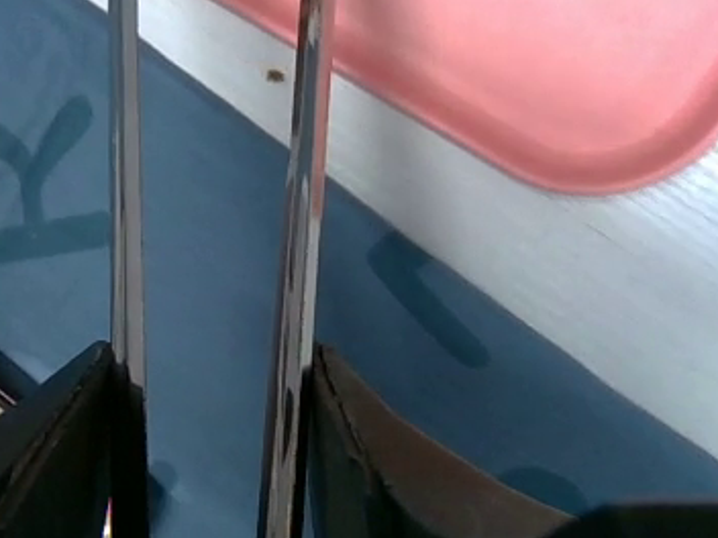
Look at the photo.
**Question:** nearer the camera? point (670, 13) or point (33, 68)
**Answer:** Point (670, 13).

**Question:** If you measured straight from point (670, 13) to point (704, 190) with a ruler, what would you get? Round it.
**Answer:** 4 centimetres.

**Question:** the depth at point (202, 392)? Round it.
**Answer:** 24 centimetres.

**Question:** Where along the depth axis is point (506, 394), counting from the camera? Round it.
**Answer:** 22 centimetres.

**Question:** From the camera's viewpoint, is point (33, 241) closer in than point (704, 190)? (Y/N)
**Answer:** N.

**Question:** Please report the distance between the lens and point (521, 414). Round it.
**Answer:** 22 centimetres.

